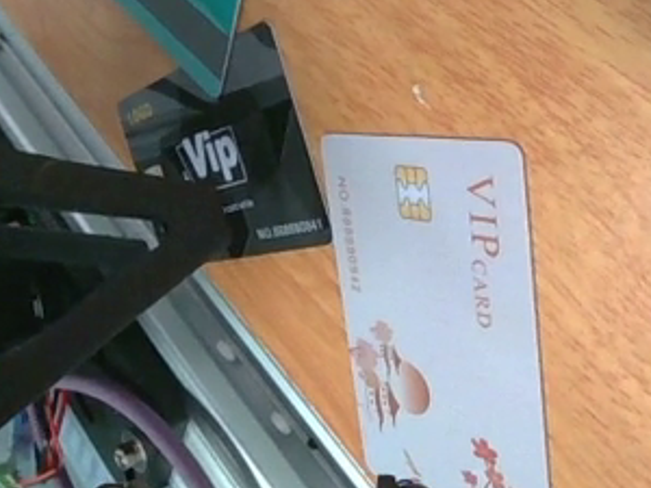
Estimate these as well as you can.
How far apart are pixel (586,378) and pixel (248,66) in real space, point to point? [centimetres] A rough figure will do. Somewhere around 10 cm.
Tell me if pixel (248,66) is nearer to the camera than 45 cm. Yep
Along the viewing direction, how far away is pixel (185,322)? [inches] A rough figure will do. Its depth is about 11 in.
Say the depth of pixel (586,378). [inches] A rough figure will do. Maybe 6 in.
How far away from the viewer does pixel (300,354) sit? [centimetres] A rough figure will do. 22 cm from the camera.
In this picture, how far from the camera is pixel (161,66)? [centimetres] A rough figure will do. Depth: 23 cm.
